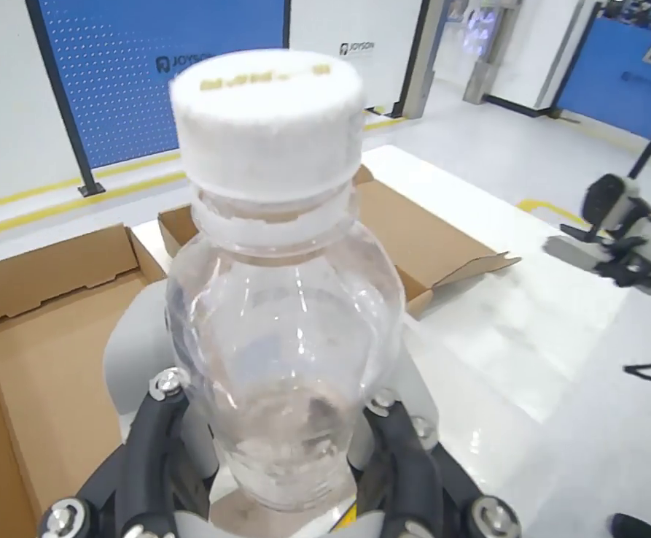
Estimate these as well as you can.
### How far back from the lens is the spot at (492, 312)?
Approximately 52.8 cm.

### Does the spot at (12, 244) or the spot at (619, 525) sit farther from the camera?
The spot at (12, 244).

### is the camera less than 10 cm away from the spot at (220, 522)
No.

